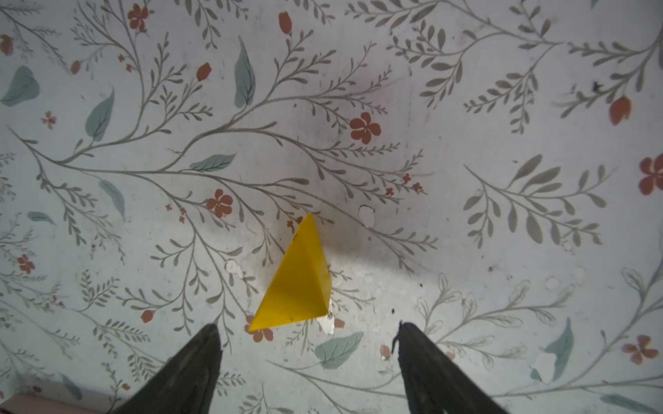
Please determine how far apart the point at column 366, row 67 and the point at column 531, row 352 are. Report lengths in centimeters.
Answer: 16.0
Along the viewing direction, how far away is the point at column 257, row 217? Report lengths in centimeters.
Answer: 13.5
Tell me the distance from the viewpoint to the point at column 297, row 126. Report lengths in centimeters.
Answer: 12.4
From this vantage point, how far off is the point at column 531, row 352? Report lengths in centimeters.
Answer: 12.0
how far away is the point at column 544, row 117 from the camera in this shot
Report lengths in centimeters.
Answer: 10.5
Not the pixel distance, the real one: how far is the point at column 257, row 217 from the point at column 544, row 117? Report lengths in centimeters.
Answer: 14.7
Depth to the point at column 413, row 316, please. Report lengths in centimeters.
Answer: 12.8
